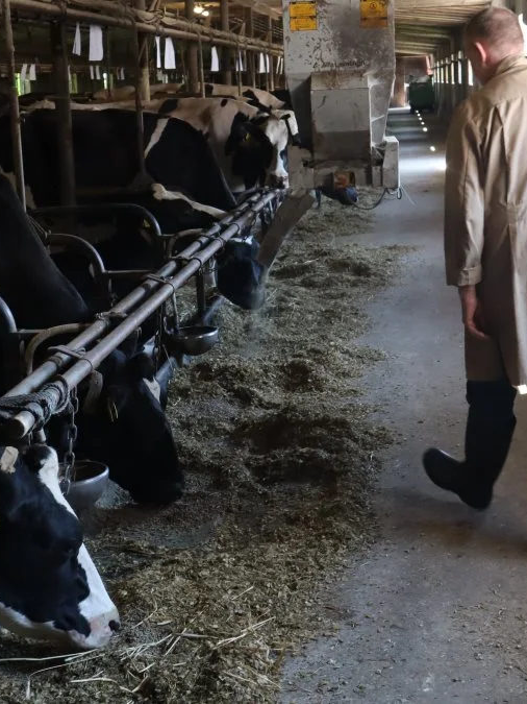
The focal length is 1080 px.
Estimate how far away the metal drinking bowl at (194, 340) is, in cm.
505.1
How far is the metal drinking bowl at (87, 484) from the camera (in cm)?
296.5
